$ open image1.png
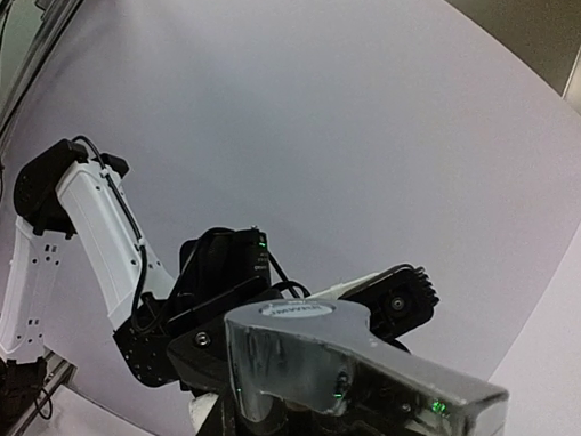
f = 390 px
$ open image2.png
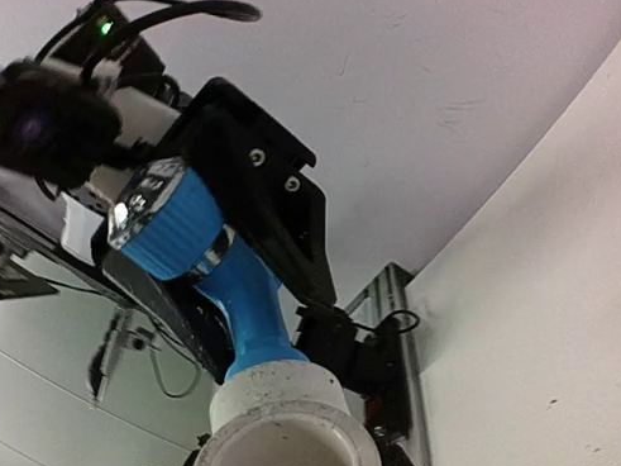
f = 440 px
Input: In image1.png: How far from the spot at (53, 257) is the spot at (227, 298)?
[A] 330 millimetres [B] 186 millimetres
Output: [A]
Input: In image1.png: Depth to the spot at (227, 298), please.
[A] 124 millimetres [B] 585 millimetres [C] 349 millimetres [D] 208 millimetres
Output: [D]
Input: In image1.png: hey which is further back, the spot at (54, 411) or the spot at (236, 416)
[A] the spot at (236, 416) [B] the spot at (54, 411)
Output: [B]
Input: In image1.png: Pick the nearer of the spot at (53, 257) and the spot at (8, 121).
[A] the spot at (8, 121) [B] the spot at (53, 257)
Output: [B]
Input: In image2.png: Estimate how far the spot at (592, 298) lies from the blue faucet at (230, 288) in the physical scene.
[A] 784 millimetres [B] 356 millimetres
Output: [B]
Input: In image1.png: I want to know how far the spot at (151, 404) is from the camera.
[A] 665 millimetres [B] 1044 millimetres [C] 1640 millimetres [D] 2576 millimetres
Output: [A]
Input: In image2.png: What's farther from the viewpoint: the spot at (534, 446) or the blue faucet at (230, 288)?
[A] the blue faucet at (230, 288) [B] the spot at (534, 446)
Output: [B]
